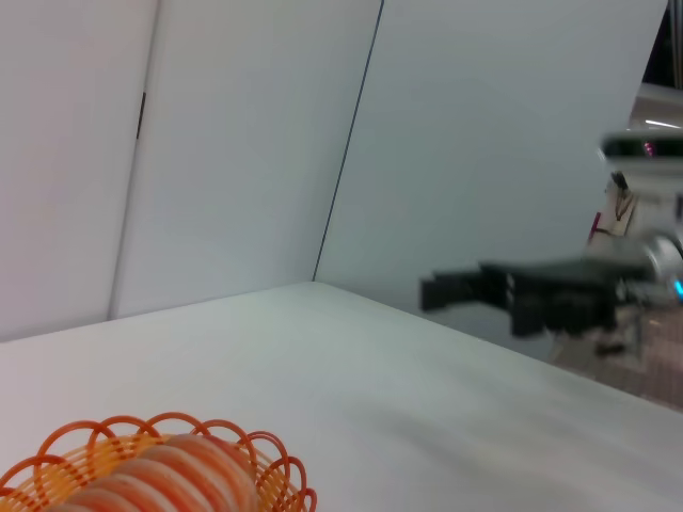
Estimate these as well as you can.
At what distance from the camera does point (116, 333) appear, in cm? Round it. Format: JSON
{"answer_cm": 60}

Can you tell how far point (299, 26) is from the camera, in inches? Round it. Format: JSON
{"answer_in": 30}

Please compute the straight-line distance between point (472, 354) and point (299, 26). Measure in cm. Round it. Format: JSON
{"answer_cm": 45}

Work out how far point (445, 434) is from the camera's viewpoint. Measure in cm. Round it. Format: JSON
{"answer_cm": 57}

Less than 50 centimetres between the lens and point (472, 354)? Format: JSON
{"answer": false}

